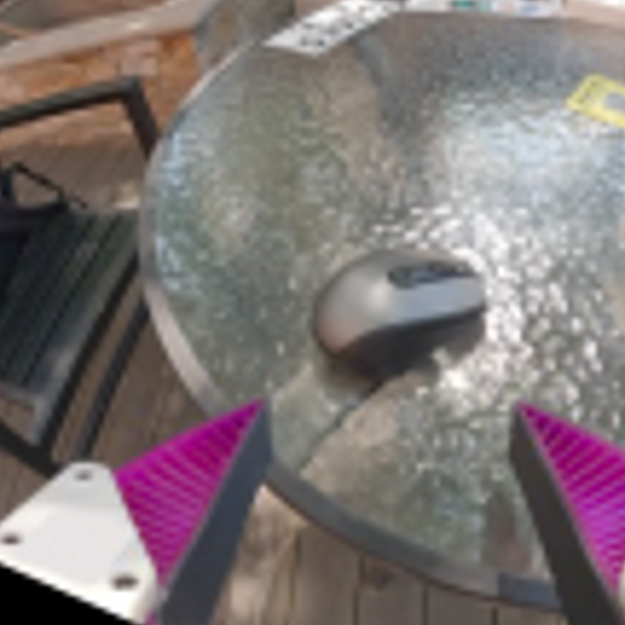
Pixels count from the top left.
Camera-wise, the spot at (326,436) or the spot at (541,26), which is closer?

The spot at (326,436)

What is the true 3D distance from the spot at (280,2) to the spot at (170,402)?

81.8 inches

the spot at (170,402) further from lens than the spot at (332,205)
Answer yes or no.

Yes

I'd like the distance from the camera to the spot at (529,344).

9.7 inches

